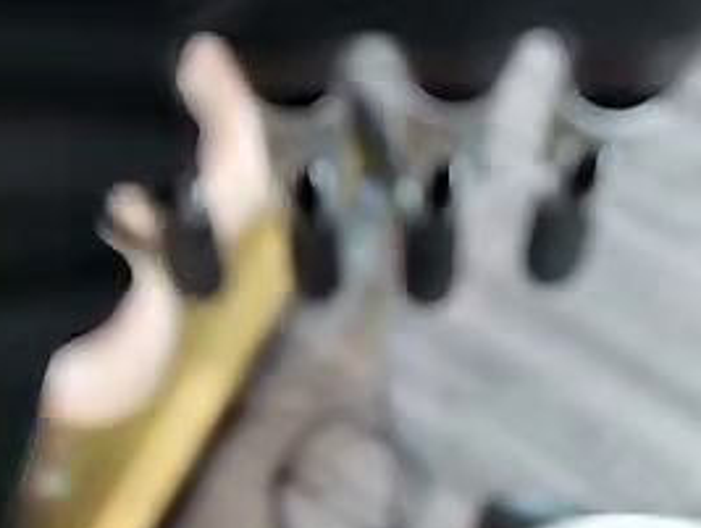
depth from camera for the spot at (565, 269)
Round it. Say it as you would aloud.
sixteen centimetres
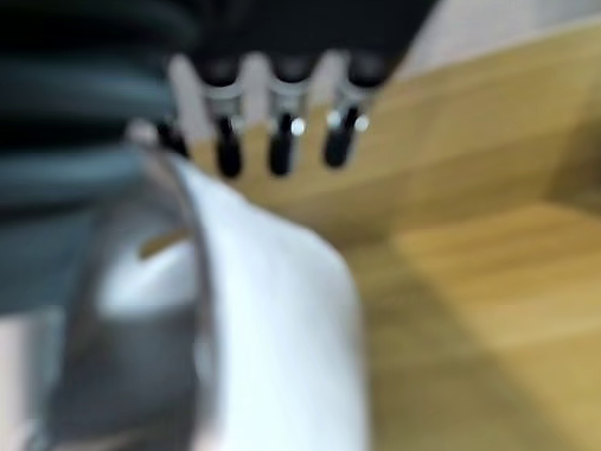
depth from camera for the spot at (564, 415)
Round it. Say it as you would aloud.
eleven centimetres
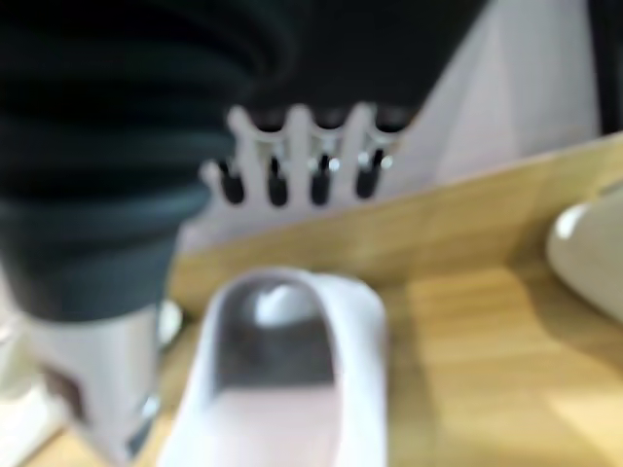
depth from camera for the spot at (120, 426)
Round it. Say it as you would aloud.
ten centimetres
